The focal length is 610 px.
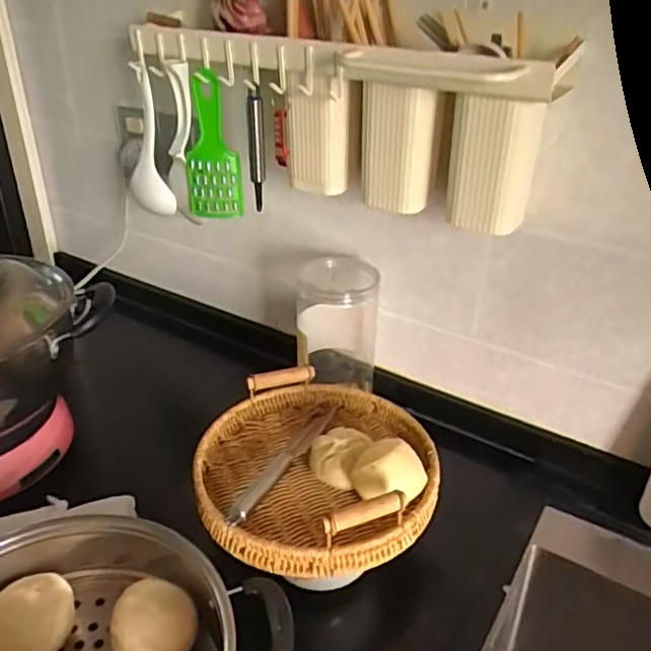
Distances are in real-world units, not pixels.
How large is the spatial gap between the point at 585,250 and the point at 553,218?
4.7 centimetres

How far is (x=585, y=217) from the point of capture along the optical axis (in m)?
0.604

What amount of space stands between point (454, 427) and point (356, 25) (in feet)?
1.600

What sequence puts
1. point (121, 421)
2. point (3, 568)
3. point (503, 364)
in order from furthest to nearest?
point (121, 421) → point (503, 364) → point (3, 568)

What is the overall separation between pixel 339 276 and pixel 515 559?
36.1 cm

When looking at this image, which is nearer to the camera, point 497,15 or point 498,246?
point 497,15

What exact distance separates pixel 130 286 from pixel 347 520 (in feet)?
2.214

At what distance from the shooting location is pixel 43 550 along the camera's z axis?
1.811 ft

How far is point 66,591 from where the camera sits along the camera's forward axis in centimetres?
52.5

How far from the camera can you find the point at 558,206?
611mm

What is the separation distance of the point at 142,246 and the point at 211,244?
148 millimetres

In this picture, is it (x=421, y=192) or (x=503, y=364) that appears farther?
(x=503, y=364)

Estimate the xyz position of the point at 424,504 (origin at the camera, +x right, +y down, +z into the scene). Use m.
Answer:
(0.088, 0.159, 0.542)

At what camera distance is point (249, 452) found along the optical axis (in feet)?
2.072

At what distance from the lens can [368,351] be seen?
0.787 meters

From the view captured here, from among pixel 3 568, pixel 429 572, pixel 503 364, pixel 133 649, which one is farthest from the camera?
pixel 503 364

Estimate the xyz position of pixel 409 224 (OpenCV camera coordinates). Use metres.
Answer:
(0.096, -0.116, 0.700)

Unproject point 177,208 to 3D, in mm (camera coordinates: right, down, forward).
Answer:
(-191, -152, 791)

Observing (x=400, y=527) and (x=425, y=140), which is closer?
(x=400, y=527)

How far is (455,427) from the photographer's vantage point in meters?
0.790

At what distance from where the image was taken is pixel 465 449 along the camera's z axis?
2.575ft

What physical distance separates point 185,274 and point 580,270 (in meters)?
0.638

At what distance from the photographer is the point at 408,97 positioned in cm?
57.4
